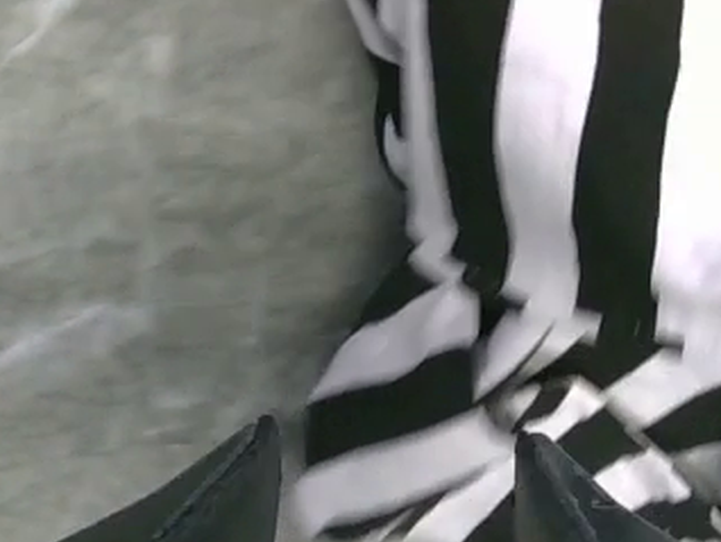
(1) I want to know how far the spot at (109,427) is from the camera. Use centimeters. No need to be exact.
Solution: 26cm
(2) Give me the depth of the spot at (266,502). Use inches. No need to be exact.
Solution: 5in
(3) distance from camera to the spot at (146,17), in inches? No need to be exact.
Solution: 10in
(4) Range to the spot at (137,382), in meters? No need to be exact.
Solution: 0.26m
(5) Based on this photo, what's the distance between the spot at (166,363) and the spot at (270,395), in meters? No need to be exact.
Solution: 0.04m
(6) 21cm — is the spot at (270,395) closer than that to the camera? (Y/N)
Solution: N
